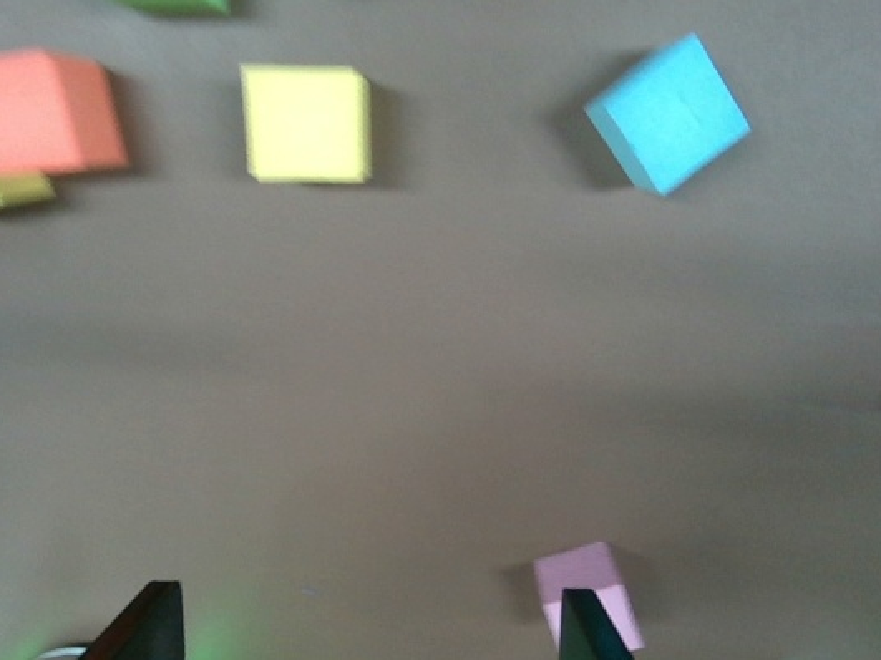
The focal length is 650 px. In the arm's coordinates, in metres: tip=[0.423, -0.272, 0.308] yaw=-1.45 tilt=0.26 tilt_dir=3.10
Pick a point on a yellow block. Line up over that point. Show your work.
Yellow block: at (306, 111)
Where the gripper would land: (416, 314)
Error right in the picture: about -0.058 m
Error up in the picture: about 0.135 m
Picture right, in the arm's axes = (cos(yaw), sin(yaw)) = (cos(-1.45), sin(-1.45)) = (0.121, -0.993)
Picture up, in the arm's axes = (-sin(yaw), cos(yaw)) = (0.993, 0.121)
Move = error right * picture right + error up * picture up = -0.058 * (0.121, -0.993) + 0.135 * (0.993, 0.121) = (0.127, 0.074) m
Goal = tip + move = (0.423, -0.272) + (0.127, 0.074) = (0.550, -0.198) m
Distance to move = sqrt(0.127^2 + 0.074^2) = 0.147 m
Lined up to begin with (within 0.02 m)? 0.147 >= 0.02, so no
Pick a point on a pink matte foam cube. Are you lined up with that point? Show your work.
Pink matte foam cube: at (583, 567)
Where the gripper would land: (416, 314)
Error right in the picture: about 0.129 m
Error up in the picture: about -0.200 m
Picture right, in the arm's axes = (cos(yaw), sin(yaw)) = (cos(-1.45), sin(-1.45)) = (0.121, -0.993)
Picture up, in the arm's axes = (-sin(yaw), cos(yaw)) = (0.993, 0.121)
Move = error right * picture right + error up * picture up = 0.129 * (0.121, -0.993) + (-0.200) * (0.993, 0.121) = (-0.183, -0.152) m
Goal = tip + move = (0.423, -0.272) + (-0.183, -0.152) = (0.240, -0.424) m
Distance to move = sqrt((-0.183)^2 + (-0.152)^2) = 0.238 m
Lined up (within 0.02 m)? 0.238 >= 0.02, so no
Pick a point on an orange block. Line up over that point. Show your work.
Orange block: at (40, 111)
Where the gripper would land: (416, 314)
Error right in the picture: about -0.216 m
Error up in the picture: about 0.139 m
Picture right, in the arm's axes = (cos(yaw), sin(yaw)) = (cos(-1.45), sin(-1.45)) = (0.121, -0.993)
Picture up, in the arm's axes = (-sin(yaw), cos(yaw)) = (0.993, 0.121)
Move = error right * picture right + error up * picture up = -0.216 * (0.121, -0.993) + 0.139 * (0.993, 0.121) = (0.112, 0.231) m
Goal = tip + move = (0.423, -0.272) + (0.112, 0.231) = (0.535, -0.041) m
Distance to move = sqrt(0.112^2 + 0.231^2) = 0.257 m
Lined up to begin with (within 0.02 m)? 0.257 >= 0.02, so no
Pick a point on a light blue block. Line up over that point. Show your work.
Light blue block: at (667, 116)
Where the gripper would land: (416, 314)
Error right in the picture: about 0.146 m
Error up in the picture: about 0.128 m
Picture right, in the arm's axes = (cos(yaw), sin(yaw)) = (cos(-1.45), sin(-1.45)) = (0.121, -0.993)
Picture up, in the arm's axes = (-sin(yaw), cos(yaw)) = (0.993, 0.121)
Move = error right * picture right + error up * picture up = 0.146 * (0.121, -0.993) + 0.128 * (0.993, 0.121) = (0.145, -0.129) m
Goal = tip + move = (0.423, -0.272) + (0.145, -0.129) = (0.568, -0.401) m
Distance to move = sqrt(0.145^2 + (-0.129)^2) = 0.194 m
Lined up to begin with (within 0.02 m)? 0.194 >= 0.02, so no
